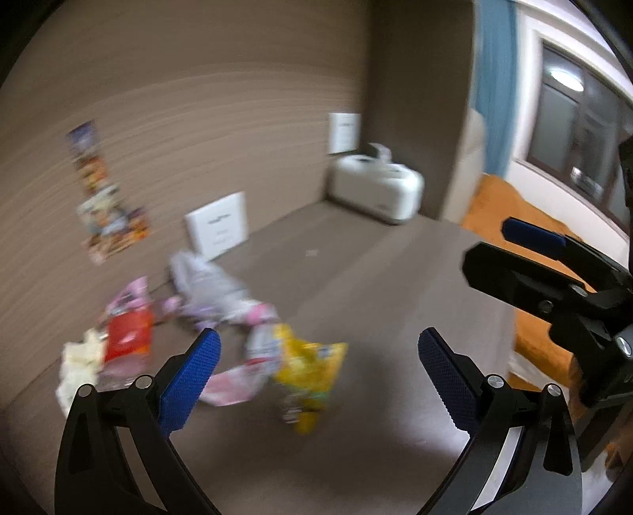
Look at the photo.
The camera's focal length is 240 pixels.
1. What is the depth value of the trash located at column 223, row 298? Give it in mm.
233 millimetres
2. please estimate depth for the surface at column 342, row 201
Give it in mm.
493 millimetres
3. Pick the farther one: the surface at column 377, row 336 or the surface at column 304, row 129.
the surface at column 304, row 129
4. Between the surface at column 422, row 350 and the surface at column 126, row 158, which is at greater depth?
the surface at column 126, row 158
5. How far do you reckon the surface at column 342, row 201 is from the trash located at column 223, row 298? Give it in mm.
342 millimetres
6. What depth would a depth sensor at the camera report for the surface at column 508, row 145? Give it in mm.
1478 millimetres
7. Tell me how far into the scene the surface at column 441, row 100 sits, measured from the camera. Give it in mm.
343 millimetres
